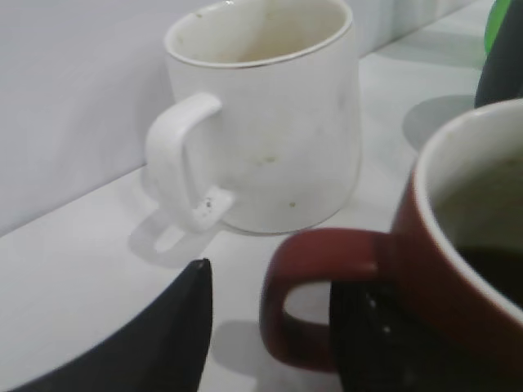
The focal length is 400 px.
Determine the lateral and vertical displacement of the end effector required to align it with the cup at column 255, row 151 in the gripper's own frame.
A: 0.6 centimeters to the left, 3.1 centimeters down
B: 0.6 centimeters to the left, 3.1 centimeters up
B
Distance the end effector must still advance to draw level with the cup at column 255, row 151?
A: 10.8 centimeters
B: 7.4 centimeters
C: 15.8 centimeters
D: 5.1 centimeters
D
